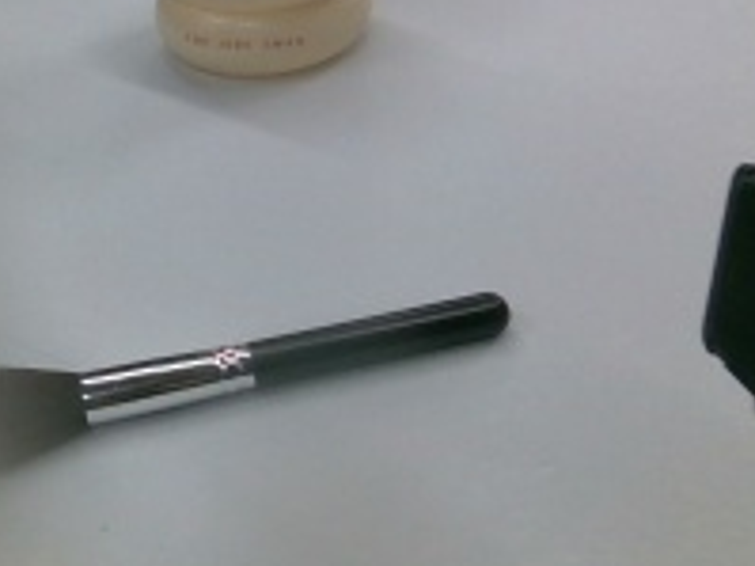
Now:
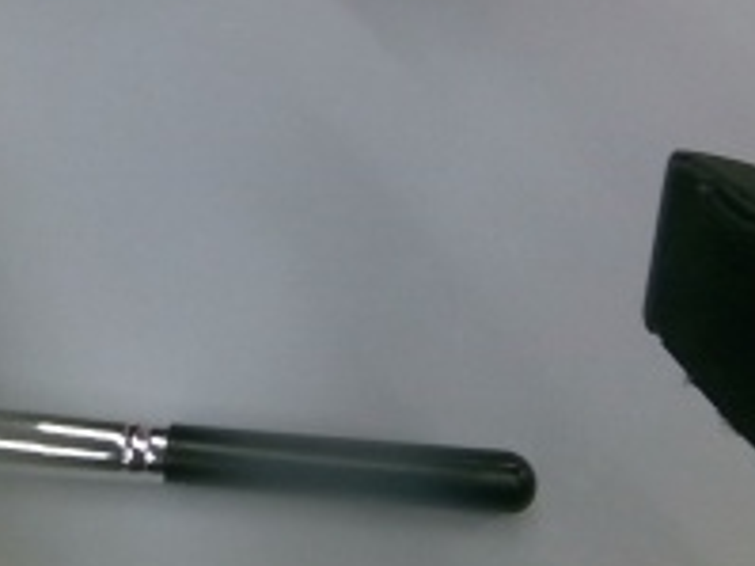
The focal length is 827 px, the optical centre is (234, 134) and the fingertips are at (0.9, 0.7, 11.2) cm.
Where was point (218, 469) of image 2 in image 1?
[290, 359]
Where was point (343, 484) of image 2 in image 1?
[381, 340]
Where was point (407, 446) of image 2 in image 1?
[415, 310]
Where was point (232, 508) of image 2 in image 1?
[307, 391]
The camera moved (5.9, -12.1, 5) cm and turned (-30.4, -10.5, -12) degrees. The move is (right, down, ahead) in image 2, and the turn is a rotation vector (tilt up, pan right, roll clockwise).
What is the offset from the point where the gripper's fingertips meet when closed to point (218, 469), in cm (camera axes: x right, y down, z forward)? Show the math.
In image 1: (290, 359)
Lens distortion: small
With the camera's turn undone = (290, 359) rotated by (30.4, 10.5, 12) degrees = (446, -64)
Parallax in y = -64 - 469 = -533 px
Pixels from centre = -64 - 134 = -198 px
Depth = (focal length × move down - pixels from centre × move ahead) / parallax = (827 × (-12.1) - (-198) × 5) / (-533) = (-10006.7 - (-990)) / (-533) = -9016.7 / (-533) = 16.9 cm
Right of the camera = (x - centre x) × depth / focal length = (218 - 234) × 16.9 / 827 = -0.3 cm
Down from the camera = (y - centre y) × depth / focal length = (469 - 134) × 16.9 / 827 = 6.8 cm
From the fingertips = (right, down, depth) - fingertips = (-0.3, 6.8, 16.9) - (0.9, 0.7, 11.2) = (-1.2, 6.1, 5.7) cm
Between the fingers? no
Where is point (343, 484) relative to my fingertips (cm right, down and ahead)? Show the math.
In image 1: (381, 340)
Lens distortion: small
With the camera's turn undone = (381, 340) rotated by (30.4, 10.5, 12) degrees = (546, -63)
Parallax in y = -63 - 484 = -547 px
Pixels from centre = -63 - 134 = -197 px
Depth = (focal length × move down - pixels from centre × move ahead) / parallax = (827 × (-12.1) - (-197) × 5) / (-547) = (-10006.7 - (-985)) / (-547) = -9021.7 / (-547) = 16.5 cm
Right of the camera = (x - centre x) × depth / focal length = (343 - 234) × 16.5 / 827 = 2.2 cm
Down from the camera = (y - centre y) × depth / focal length = (484 - 134) × 16.5 / 827 = 7.0 cm
From the fingertips = (right, down, depth) - fingertips = (2.2, 7.0, 16.5) - (0.9, 0.7, 11.2) = (1.3, 6.3, 5.3) cm
Between the fingers? no
